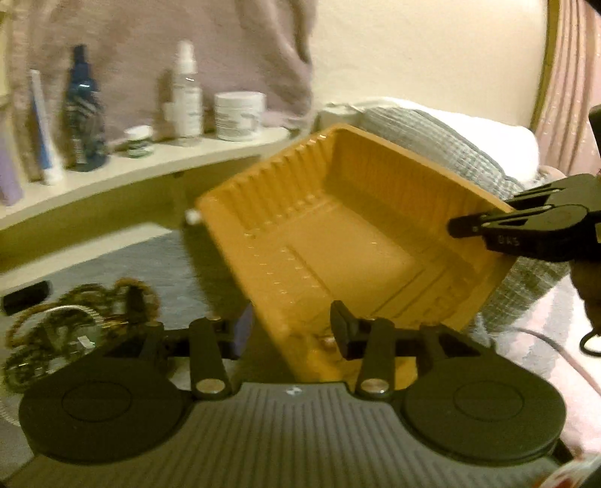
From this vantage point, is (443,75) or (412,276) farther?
(443,75)

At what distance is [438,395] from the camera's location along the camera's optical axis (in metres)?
0.051

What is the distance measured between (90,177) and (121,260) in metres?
0.101

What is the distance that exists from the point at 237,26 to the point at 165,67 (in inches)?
4.22

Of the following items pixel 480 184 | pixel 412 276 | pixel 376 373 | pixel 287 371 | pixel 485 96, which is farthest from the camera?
pixel 485 96

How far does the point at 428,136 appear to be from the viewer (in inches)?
12.65

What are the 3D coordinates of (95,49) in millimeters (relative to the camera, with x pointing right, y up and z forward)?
(-229, 217, 204)

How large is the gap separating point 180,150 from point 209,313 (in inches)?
7.51

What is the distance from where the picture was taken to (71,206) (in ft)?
0.979

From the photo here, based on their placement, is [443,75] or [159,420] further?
[443,75]

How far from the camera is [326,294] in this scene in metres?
0.253

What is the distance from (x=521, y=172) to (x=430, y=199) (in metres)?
0.925

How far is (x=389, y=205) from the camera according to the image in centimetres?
30.6

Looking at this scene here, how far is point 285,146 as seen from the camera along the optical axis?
1.173ft

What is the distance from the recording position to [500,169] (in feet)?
0.961

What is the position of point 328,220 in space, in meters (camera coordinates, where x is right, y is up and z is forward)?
(0.040, 0.020, 0.317)

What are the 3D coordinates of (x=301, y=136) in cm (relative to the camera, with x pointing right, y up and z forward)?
(1.4, 18.9, 49.7)

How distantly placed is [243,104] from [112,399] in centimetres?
32.2

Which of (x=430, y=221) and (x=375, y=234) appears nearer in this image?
(x=430, y=221)

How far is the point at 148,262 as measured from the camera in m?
0.278

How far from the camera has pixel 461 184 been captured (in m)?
0.213

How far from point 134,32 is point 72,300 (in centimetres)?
30.1

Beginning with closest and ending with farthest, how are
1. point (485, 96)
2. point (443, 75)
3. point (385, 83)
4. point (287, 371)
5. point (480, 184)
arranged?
point (287, 371)
point (480, 184)
point (385, 83)
point (443, 75)
point (485, 96)
